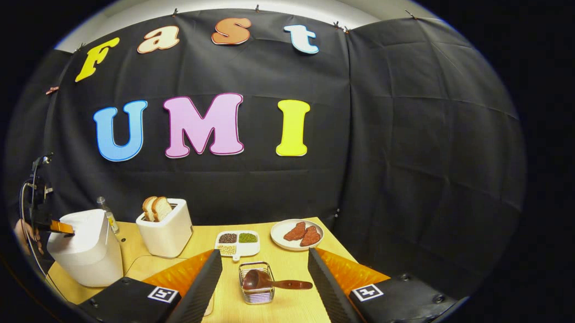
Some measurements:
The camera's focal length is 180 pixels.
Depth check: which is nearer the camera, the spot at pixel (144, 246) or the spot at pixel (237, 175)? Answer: spot at pixel (144, 246)
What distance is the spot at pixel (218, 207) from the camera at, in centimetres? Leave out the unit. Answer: 75.2
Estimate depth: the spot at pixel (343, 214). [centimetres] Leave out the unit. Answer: 94.8
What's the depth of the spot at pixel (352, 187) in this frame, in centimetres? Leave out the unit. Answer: 92.6
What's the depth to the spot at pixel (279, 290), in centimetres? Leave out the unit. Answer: 33.6
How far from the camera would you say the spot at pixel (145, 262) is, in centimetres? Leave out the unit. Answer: 34.1
